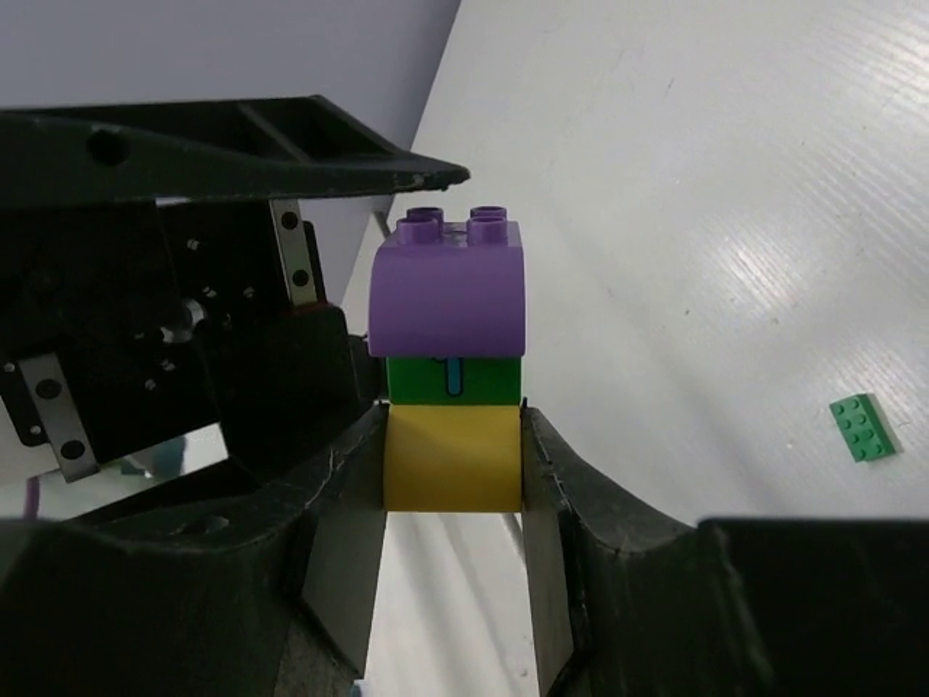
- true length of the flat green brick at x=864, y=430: 3.2 cm
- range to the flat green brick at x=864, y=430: 28.3 cm
